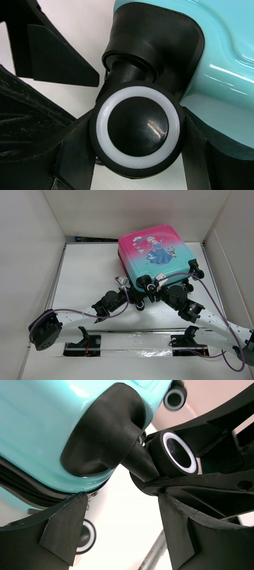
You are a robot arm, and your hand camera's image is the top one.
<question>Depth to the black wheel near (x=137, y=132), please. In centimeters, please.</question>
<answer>About 11.5 cm.</answer>
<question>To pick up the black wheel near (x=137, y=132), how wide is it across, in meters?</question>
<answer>roughly 0.052 m</answer>
